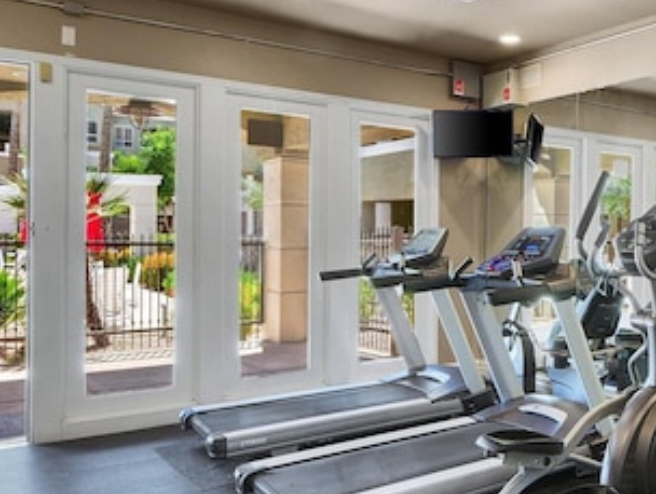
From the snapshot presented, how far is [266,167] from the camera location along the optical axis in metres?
5.64

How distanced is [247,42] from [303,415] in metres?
2.63

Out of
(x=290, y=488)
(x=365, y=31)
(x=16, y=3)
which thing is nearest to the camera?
(x=290, y=488)

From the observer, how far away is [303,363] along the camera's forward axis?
5562 millimetres

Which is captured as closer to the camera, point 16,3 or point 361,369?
point 16,3

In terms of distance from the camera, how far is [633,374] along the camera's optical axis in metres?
3.95

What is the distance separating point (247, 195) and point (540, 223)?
2371mm

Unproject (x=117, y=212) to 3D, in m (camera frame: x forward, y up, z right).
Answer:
(5.86, 0.27, -1.60)

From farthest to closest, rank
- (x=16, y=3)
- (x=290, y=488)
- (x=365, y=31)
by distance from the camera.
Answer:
(x=365, y=31), (x=16, y=3), (x=290, y=488)

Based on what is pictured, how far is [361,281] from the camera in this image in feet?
18.5

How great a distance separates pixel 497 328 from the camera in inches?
154

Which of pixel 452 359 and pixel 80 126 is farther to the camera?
pixel 452 359

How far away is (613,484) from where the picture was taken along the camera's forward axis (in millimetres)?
2403

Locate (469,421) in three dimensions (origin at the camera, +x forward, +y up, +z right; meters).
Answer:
(3.91, -1.00, 0.82)

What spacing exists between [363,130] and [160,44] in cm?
168

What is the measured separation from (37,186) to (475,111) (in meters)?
3.24

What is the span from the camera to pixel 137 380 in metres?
5.57

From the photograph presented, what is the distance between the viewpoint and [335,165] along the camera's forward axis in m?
5.45

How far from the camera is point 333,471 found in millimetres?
3257

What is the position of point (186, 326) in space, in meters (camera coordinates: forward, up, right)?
(4.95, -0.54, -0.91)

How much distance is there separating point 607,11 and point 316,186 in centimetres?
244

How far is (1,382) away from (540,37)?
525cm
